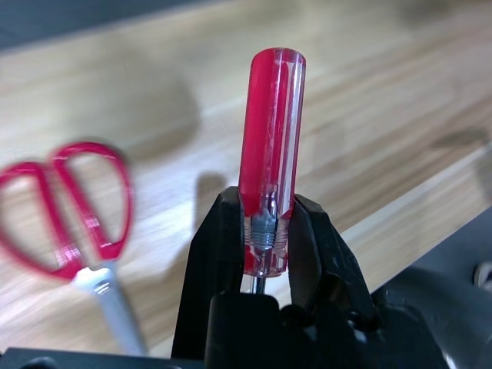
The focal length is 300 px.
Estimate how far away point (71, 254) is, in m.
0.201
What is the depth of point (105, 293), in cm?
19.9
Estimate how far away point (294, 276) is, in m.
0.107
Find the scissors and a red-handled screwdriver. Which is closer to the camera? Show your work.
Scissors: pixel (98, 280), depth ~ 20.1 cm
Red-handled screwdriver: pixel (272, 124), depth ~ 12.3 cm
Compare the depths: 12.3 < 20.1
Closer to the camera: red-handled screwdriver
